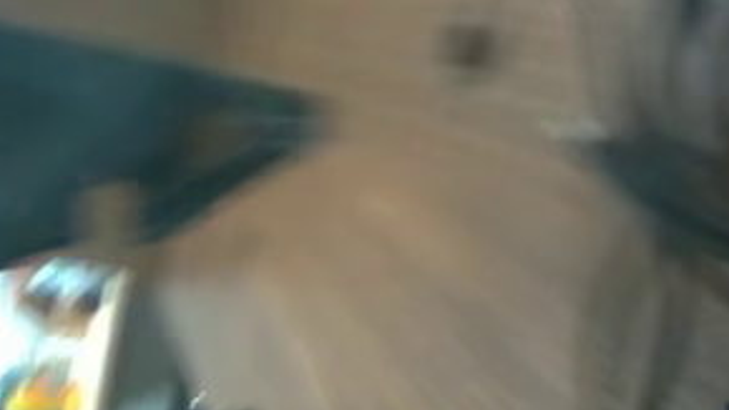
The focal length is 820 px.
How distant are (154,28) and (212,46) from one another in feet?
0.214

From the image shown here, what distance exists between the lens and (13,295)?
2.212 meters

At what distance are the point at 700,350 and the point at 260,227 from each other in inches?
17.53

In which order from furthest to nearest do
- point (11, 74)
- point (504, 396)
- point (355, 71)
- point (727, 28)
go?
point (355, 71) > point (504, 396) > point (727, 28) > point (11, 74)

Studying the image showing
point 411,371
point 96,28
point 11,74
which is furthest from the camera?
point 96,28

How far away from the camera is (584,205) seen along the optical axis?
287 millimetres

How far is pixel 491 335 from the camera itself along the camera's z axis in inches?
13.03

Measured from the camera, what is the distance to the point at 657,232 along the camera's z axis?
0.254 metres

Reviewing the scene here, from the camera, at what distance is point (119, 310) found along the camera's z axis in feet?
7.103

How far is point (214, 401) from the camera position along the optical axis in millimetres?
696

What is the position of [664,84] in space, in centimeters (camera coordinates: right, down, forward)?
(9.6, -3.9, 25.7)

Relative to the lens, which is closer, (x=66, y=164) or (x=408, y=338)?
(x=66, y=164)

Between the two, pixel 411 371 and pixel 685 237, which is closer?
pixel 685 237

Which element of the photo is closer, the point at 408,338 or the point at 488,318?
the point at 488,318

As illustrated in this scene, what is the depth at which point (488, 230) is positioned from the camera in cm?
34.1

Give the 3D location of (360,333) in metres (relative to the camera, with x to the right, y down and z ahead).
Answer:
(-0.002, 0.068, 0.446)

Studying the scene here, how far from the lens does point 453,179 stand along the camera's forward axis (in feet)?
1.221

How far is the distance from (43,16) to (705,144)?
768mm

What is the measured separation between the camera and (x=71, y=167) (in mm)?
158

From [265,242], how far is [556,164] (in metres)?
0.354

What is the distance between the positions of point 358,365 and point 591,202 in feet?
0.656

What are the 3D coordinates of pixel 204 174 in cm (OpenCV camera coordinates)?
(-5.0, -1.0, 25.6)

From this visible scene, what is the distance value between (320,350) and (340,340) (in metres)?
0.031
